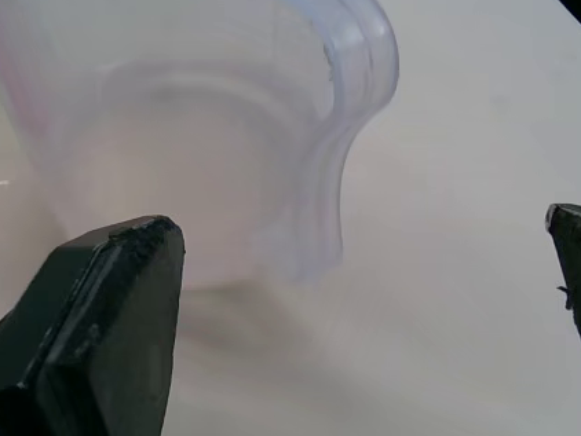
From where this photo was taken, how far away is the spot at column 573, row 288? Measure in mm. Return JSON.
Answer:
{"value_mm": 88}
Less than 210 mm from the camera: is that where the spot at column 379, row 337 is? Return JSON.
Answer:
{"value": true}
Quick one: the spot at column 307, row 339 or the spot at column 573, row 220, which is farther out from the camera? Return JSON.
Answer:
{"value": "spot at column 307, row 339"}
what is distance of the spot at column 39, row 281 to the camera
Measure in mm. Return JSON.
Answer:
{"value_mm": 66}
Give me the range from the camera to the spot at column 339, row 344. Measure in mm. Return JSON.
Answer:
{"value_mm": 143}
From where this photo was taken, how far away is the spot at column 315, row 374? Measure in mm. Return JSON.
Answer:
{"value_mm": 138}
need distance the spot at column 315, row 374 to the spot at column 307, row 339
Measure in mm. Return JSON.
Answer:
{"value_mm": 10}
